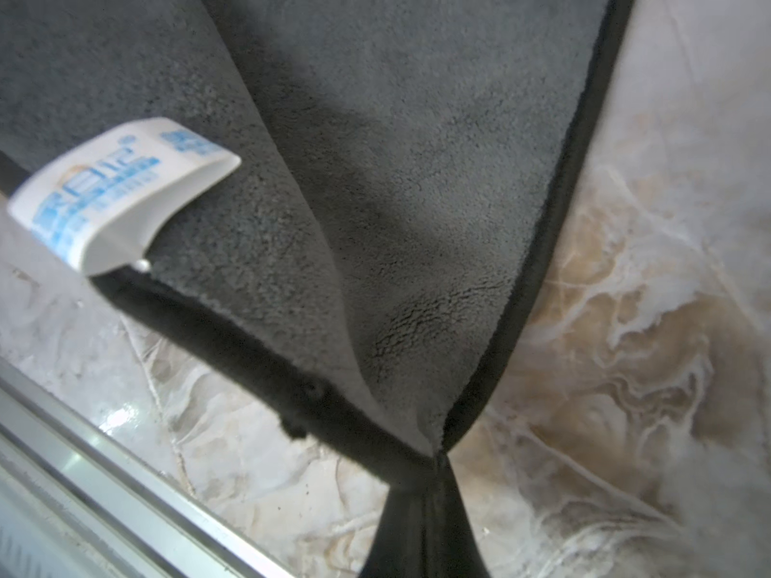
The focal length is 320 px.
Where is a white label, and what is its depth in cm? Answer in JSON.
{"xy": [118, 196], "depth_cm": 6.6}
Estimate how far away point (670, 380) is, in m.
0.11
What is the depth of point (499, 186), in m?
0.11
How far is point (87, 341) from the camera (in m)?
0.19
